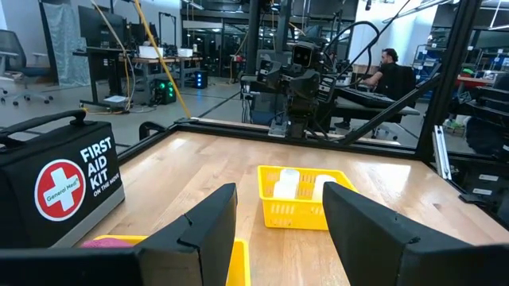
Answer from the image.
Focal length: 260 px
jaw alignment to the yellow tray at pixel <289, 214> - Right 36 millimeters; down 165 millimeters
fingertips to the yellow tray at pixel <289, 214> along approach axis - 220 millimeters
